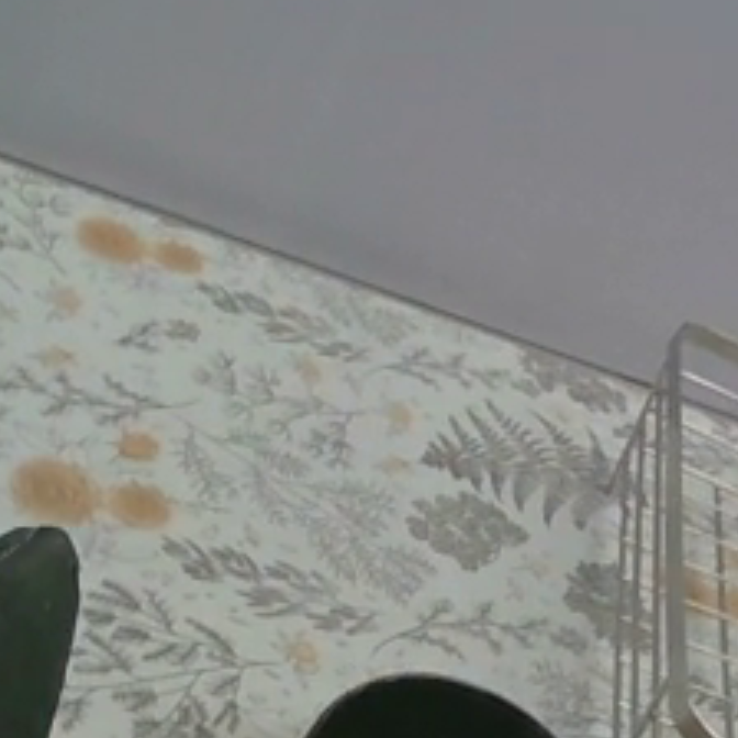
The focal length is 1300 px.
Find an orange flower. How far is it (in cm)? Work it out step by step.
Position in the image: (51, 492)
Edge pixels: (14, 492), (97, 492)
Apparent size = 97 - 14 = 83 px
True size: about 3.7 cm
Depth = focal length * true size / apparent size = 1300 * 3.7 / 83 = 58.0 cm
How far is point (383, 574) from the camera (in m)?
0.652
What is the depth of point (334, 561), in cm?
64.2
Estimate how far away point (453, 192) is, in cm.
82.7
